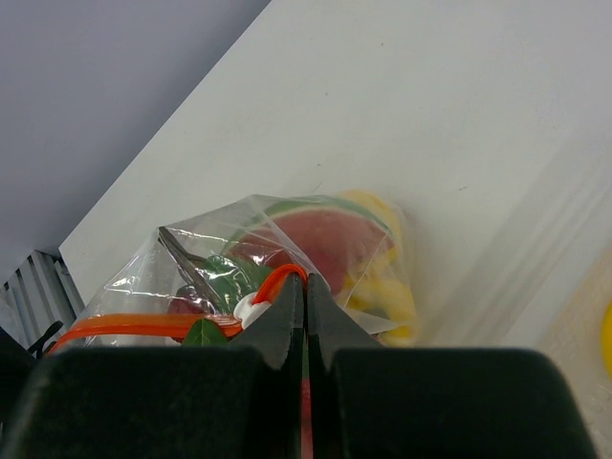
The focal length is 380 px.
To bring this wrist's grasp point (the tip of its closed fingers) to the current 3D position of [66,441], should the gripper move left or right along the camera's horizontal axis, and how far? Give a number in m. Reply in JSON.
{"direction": "left", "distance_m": 0.018}

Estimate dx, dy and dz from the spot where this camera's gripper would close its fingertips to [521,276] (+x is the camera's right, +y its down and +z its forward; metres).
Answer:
(0.171, 0.015, 0.147)

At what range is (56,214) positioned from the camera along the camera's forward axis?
2.034 feet

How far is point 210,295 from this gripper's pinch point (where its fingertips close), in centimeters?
5.1

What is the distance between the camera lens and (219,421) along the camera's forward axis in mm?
31

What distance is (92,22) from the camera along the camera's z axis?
51.5 cm

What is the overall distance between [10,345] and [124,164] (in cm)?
49.1

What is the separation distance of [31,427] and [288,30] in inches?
24.56

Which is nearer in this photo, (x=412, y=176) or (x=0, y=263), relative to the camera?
(x=412, y=176)

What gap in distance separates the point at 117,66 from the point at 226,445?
66.2cm

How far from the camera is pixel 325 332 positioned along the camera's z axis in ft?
0.285

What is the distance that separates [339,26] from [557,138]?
1.073ft

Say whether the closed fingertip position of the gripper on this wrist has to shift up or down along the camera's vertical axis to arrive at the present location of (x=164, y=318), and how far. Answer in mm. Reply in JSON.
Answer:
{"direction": "down", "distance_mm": 19}

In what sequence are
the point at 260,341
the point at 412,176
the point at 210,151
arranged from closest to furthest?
the point at 260,341
the point at 412,176
the point at 210,151

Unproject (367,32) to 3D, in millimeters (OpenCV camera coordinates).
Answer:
(75, -263, 485)

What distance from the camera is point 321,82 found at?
48.6 centimetres

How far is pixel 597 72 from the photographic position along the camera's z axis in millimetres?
334

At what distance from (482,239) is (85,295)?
512mm

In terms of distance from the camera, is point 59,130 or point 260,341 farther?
point 59,130

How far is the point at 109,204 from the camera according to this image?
1.924 ft

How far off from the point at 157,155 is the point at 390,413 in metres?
0.617

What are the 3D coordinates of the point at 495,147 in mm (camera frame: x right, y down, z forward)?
(174, -80, 348)

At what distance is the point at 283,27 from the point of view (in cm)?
57.1

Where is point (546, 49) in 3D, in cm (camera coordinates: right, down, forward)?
(23.3, -18.2, 36.4)

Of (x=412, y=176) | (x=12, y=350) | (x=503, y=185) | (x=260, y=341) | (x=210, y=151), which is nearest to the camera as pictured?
(x=260, y=341)

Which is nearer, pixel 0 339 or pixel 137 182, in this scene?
pixel 0 339

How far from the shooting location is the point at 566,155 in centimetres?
31.8
